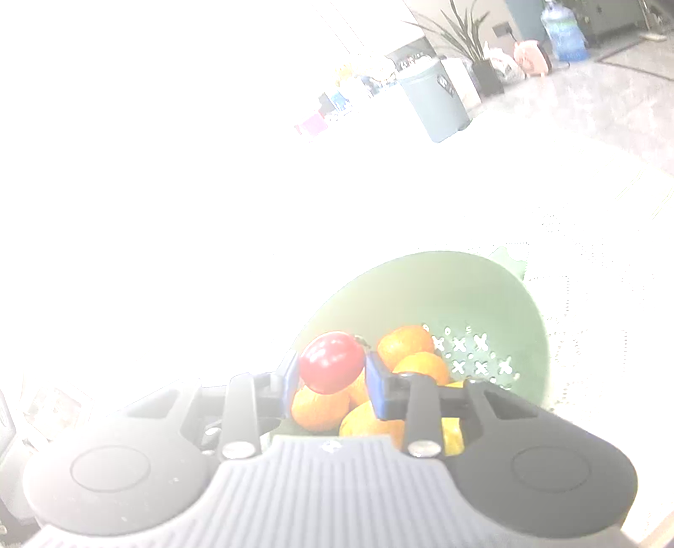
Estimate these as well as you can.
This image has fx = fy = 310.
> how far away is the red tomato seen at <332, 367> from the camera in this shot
13 centimeters.
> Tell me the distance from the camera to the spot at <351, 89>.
153 centimeters.
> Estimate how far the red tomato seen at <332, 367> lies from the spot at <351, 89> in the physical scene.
179 centimeters.
